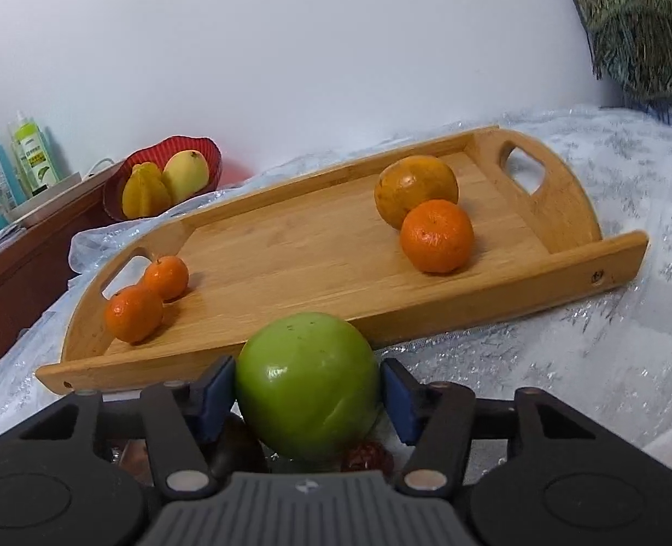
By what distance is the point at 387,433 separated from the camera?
141mm

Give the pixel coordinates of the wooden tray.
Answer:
(314,251)

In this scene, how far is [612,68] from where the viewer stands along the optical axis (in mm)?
448

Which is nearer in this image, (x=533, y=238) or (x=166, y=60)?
(x=533, y=238)

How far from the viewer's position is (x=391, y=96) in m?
0.668

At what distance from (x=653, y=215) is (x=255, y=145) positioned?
2.218 ft

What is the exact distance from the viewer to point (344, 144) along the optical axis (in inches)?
28.42

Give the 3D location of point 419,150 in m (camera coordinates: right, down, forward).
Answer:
(0.083, -0.120, 0.383)

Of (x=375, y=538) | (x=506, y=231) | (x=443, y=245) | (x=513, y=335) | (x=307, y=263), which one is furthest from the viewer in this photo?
(x=307, y=263)

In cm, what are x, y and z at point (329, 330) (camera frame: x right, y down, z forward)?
(-0.2, 1.9, 13.3)

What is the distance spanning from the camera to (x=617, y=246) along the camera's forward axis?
0.155 metres

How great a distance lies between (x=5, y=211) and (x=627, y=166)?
2.965 ft

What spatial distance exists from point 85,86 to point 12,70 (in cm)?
26.2

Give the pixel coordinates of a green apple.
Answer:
(308, 385)

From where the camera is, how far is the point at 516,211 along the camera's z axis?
0.245 m

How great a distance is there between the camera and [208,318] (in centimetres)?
25.8

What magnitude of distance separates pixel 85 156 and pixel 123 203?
0.360 meters

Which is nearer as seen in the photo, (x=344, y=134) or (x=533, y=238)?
(x=533, y=238)

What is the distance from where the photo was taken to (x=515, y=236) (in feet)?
0.732
